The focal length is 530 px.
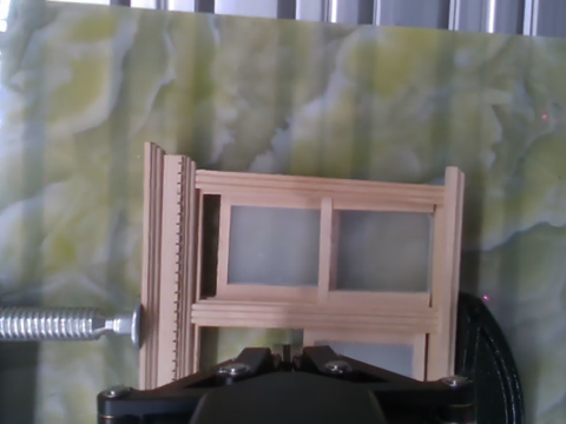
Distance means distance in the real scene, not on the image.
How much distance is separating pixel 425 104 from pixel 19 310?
214 mm

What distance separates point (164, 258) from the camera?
243mm

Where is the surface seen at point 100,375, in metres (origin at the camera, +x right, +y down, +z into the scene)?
(-0.090, 0.081, 0.269)

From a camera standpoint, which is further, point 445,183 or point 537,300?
point 537,300

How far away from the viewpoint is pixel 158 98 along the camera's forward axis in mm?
258

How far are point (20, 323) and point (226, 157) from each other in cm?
11.9

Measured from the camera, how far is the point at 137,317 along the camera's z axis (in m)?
0.24

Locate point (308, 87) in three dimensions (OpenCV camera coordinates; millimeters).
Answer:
(12, -61, 261)

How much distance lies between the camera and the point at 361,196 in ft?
0.81

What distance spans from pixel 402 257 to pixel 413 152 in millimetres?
53

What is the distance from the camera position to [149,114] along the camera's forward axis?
0.26 meters

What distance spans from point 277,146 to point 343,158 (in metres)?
0.03

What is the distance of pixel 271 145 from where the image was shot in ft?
0.86

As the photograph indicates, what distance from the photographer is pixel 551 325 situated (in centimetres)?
27.5

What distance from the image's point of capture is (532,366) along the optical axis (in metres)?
0.28

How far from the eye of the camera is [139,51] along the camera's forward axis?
0.841 feet

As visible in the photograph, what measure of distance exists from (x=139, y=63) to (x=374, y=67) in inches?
4.47

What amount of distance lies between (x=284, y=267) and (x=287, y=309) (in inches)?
0.84

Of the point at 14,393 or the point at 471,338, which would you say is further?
the point at 14,393

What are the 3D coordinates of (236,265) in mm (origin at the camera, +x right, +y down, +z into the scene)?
(-23, 26, 262)
